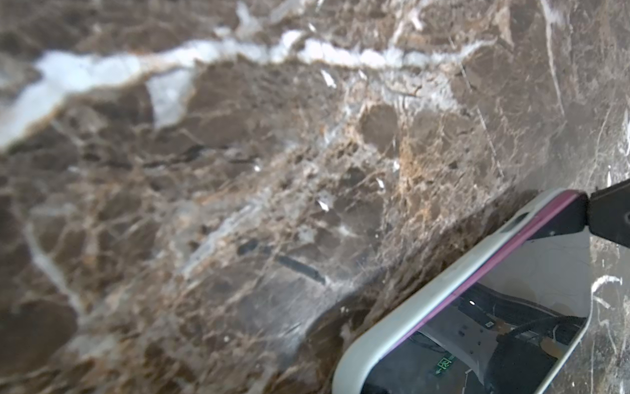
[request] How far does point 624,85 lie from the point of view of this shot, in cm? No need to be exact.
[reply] 21
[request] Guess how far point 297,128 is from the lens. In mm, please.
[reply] 95
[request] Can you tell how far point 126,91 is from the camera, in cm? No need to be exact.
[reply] 8
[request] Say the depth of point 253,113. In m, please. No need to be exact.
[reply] 0.09
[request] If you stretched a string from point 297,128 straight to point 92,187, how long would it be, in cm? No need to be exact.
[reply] 5
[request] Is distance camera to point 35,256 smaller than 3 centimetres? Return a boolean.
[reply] False
